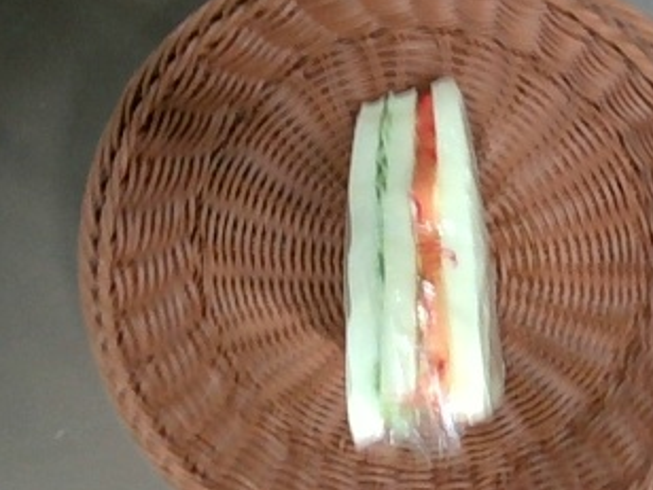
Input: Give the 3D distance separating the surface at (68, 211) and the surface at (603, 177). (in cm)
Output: The distance is about 26.1cm.
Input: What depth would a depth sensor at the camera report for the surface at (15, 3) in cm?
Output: About 40.8cm.
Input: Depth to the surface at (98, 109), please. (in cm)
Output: Around 41.3cm.
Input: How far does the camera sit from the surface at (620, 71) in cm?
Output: 32.1cm from the camera.
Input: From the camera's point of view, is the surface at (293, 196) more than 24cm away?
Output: Yes
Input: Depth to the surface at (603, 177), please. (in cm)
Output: The depth is 36.1cm.
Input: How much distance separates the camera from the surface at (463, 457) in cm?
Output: About 41.4cm.
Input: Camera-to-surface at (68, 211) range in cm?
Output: About 42.9cm.
